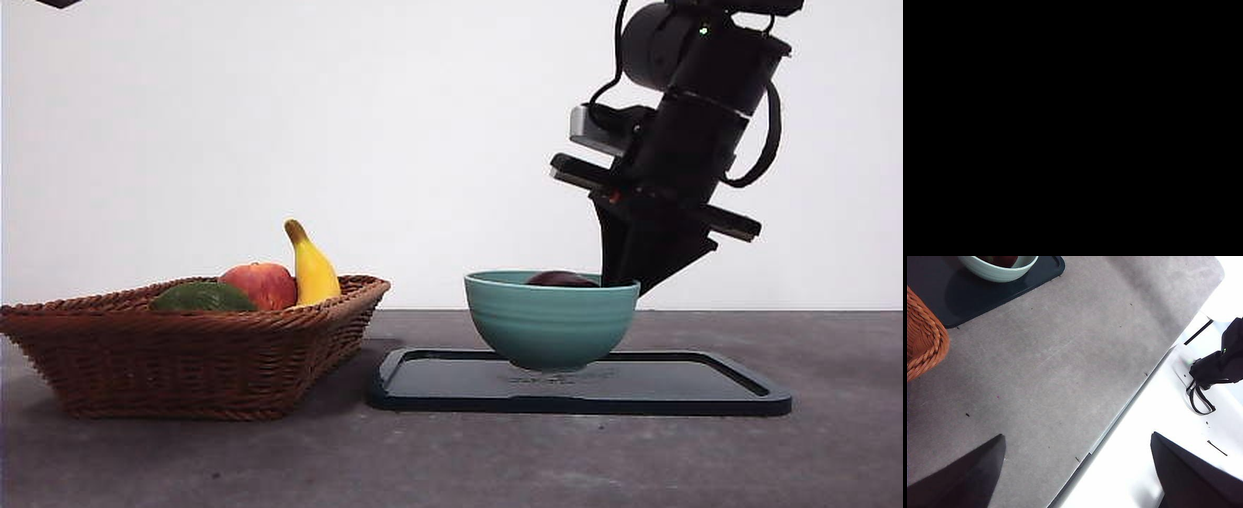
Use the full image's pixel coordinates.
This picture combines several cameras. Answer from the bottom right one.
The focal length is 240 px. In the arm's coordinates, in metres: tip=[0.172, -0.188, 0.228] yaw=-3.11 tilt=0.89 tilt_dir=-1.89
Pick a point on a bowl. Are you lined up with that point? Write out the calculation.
Bowl: pixel (996, 274)
Spot straight below the gripper: (1013, 475)
Offset right in the picture ≈ -0.063 m
Offset up in the picture ≈ 0.249 m
Picture right, in the arm's axes = (cos(yaw), sin(yaw)) = (cos(-3.11), sin(-3.11)) = (-1.000, -0.032)
Picture up, in the arm's axes = (-sin(yaw), cos(yaw)) = (0.032, -1.000)
Move = offset right × picture right + offset up × picture up = -0.063 × (-1.000, -0.032) + 0.249 × (0.032, -1.000) = (0.071, -0.247) m
New position = tip + move = (0.172, -0.188) + (0.071, -0.247) = (0.243, -0.435) m
Length of the move = √(0.071² + (-0.247)²) = 0.257 m
Lined up (within 0.02 m)? 0.257 ≥ 0.02, so no
